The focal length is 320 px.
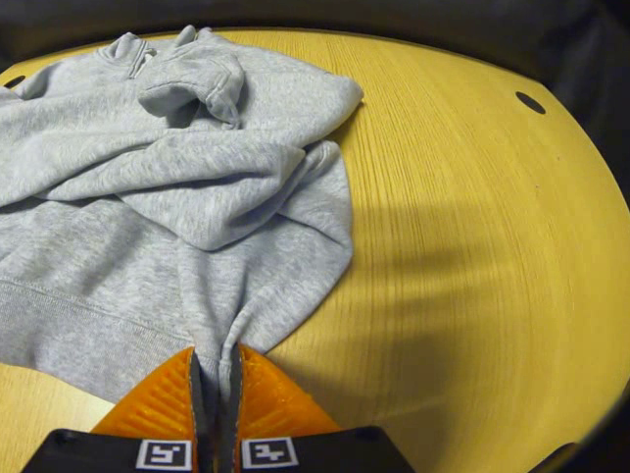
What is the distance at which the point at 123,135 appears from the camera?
169mm

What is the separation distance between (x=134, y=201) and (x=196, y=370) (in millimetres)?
118

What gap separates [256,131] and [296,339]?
0.135 meters

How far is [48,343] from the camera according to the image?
0.374ft

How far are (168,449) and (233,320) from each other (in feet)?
0.307

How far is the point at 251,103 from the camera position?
0.222m

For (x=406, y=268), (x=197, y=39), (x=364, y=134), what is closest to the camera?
(x=406, y=268)

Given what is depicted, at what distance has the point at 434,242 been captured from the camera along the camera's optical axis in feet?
0.679

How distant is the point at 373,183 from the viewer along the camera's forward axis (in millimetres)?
231

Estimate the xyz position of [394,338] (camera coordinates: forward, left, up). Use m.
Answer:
(0.167, -0.048, -0.063)

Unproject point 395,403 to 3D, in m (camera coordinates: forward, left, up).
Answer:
(0.145, -0.051, -0.099)

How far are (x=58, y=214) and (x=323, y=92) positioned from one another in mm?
229

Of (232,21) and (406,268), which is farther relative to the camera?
(232,21)

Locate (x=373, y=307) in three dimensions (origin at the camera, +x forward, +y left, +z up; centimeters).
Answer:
(17.6, -3.6, -4.5)

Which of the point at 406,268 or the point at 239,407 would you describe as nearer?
the point at 239,407

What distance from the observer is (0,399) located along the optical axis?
9.2 cm

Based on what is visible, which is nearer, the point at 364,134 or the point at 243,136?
the point at 243,136

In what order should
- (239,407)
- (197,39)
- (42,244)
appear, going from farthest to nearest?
(197,39)
(42,244)
(239,407)

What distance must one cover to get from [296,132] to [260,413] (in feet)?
0.553

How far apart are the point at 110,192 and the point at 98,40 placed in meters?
0.499

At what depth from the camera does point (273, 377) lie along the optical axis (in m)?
0.115

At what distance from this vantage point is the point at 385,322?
172mm

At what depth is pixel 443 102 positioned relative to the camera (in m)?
0.320
